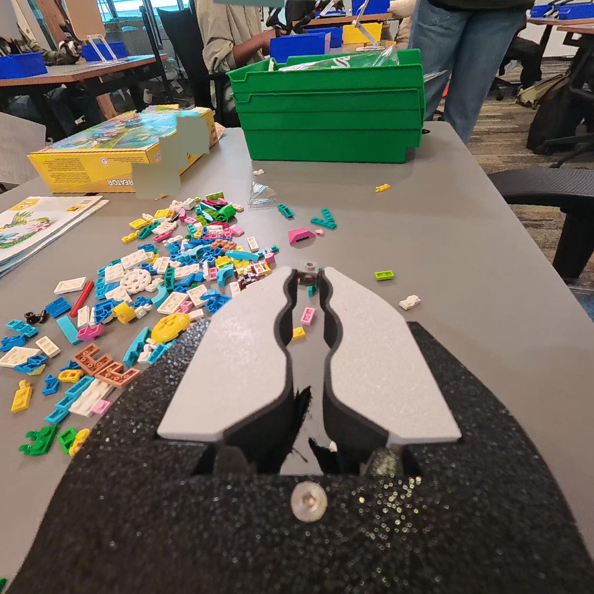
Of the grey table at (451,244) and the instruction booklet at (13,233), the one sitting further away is the instruction booklet.
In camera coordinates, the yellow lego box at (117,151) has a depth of 43.2 cm.
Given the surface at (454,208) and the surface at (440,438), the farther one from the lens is the surface at (454,208).
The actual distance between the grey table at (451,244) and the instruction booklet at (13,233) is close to 52.2 cm.
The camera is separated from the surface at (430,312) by 23.8 cm.
